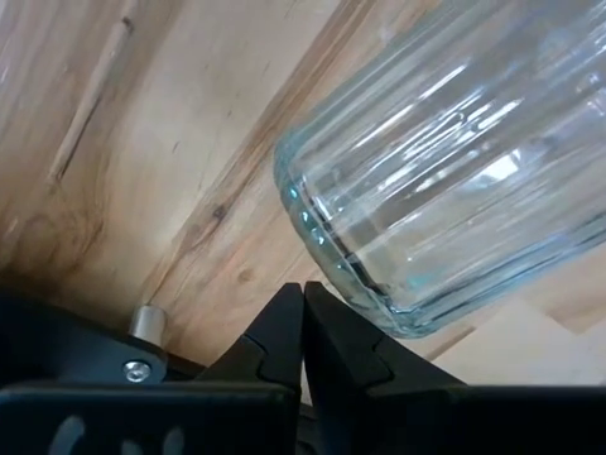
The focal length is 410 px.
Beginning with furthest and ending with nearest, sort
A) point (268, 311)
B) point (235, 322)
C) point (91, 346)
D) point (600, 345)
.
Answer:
point (600, 345), point (235, 322), point (91, 346), point (268, 311)

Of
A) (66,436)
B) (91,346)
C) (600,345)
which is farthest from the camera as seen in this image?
(600,345)

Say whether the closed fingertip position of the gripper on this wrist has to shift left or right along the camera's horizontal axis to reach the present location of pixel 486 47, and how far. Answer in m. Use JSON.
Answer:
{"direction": "right", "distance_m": 0.048}

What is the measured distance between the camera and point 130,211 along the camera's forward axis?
12.8cm

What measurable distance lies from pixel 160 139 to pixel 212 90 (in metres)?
0.021

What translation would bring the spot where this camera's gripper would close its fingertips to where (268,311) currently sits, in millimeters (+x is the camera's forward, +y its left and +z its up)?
(-25, 8, 2)

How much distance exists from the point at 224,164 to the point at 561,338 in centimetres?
17.4

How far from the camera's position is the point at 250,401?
3.4 cm

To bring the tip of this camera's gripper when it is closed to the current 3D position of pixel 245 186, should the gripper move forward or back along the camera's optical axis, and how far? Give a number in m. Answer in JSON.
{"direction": "forward", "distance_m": 0.019}

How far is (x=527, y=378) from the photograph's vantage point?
0.213 m

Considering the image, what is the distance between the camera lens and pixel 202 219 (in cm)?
13.4

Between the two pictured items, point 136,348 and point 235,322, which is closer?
point 136,348

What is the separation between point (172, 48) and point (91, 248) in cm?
7.3

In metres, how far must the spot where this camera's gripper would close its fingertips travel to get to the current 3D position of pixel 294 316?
0.027

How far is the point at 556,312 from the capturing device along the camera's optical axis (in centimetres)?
18.4

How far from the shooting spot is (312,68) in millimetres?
110

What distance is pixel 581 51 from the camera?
11.8cm

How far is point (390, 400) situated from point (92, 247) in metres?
0.118

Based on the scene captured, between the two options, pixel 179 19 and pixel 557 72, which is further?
pixel 557 72

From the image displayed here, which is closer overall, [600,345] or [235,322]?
[235,322]

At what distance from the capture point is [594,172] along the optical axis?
0.460 feet

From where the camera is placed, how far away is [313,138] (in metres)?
0.123

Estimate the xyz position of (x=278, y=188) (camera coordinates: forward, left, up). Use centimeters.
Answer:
(13.1, 0.8, 1.2)

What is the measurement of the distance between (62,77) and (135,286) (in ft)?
0.249

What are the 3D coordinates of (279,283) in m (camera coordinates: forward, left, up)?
(0.155, 0.009, -0.021)

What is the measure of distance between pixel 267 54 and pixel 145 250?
77 millimetres

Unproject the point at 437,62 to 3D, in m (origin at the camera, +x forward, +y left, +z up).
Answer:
(0.114, -0.036, 0.045)
